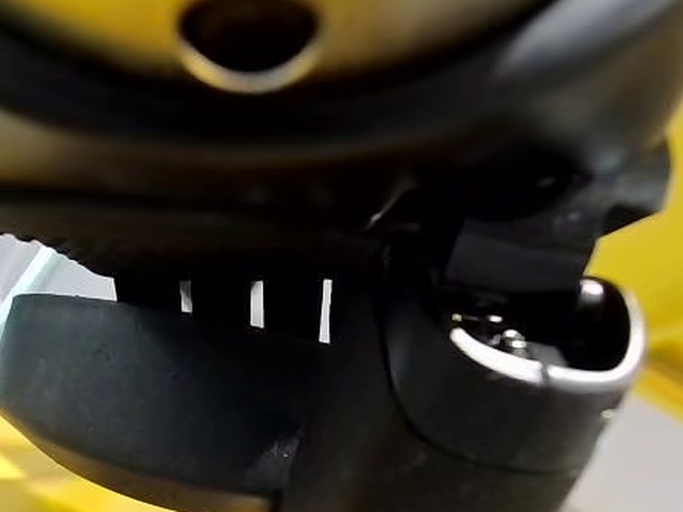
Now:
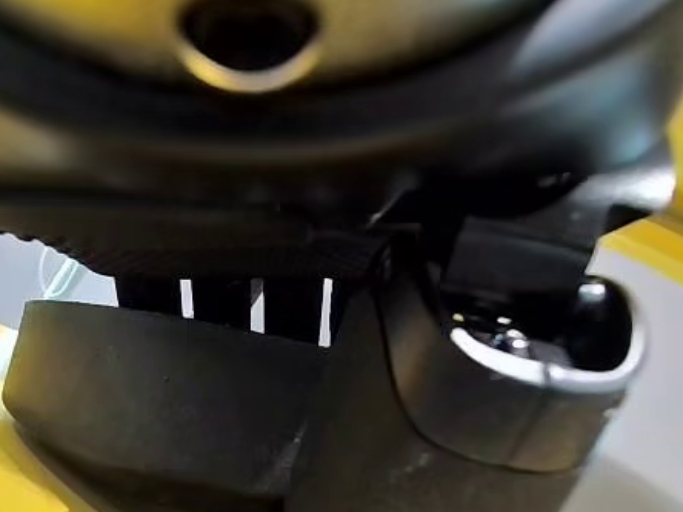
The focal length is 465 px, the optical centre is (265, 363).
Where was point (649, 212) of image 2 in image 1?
on the gripper
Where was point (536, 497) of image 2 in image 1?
on the gripper
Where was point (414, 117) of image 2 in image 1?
on the gripper
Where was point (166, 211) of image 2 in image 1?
on the gripper
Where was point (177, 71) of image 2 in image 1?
on the gripper
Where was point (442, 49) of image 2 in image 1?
on the gripper
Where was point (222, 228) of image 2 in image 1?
on the gripper
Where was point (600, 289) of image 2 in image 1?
on the gripper
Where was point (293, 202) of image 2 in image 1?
on the gripper
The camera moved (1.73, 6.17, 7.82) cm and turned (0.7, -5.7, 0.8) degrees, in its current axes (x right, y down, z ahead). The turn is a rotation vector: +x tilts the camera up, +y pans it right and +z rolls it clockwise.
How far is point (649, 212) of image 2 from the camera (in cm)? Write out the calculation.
In image 1: it moves with the camera, so can't triangulate
Depth ≈ 5.7 cm
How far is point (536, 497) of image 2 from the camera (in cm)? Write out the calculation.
In image 1: it moves with the camera, so can't triangulate
Depth ≈ 5.8 cm
